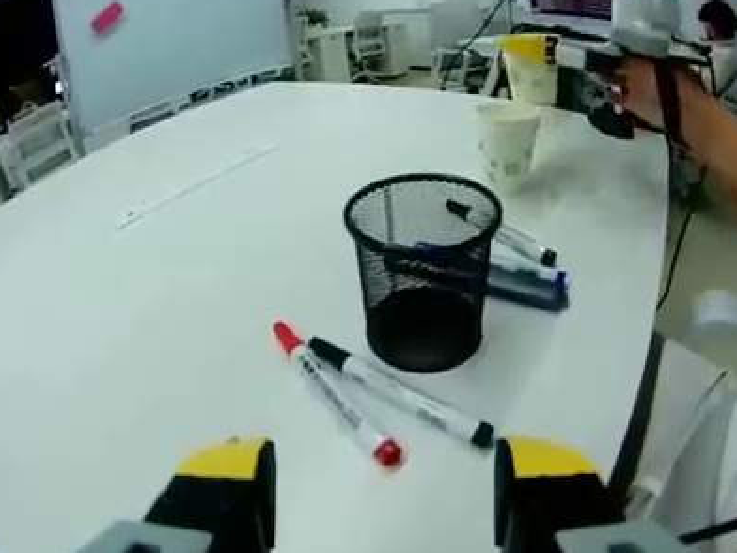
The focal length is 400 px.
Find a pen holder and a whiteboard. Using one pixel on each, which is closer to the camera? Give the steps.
Pen holder: at (422, 254), depth ≈ 19.1 cm
Whiteboard: at (196, 23), depth ≈ 112.1 cm
Compare the depths: 19.1 < 112.1
Answer: pen holder
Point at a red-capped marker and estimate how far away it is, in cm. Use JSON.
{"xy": [380, 446], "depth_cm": 19.4}
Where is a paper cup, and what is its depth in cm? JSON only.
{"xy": [506, 123], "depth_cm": 37.4}
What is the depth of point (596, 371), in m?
0.229
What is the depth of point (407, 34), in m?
4.801
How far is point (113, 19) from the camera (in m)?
0.891
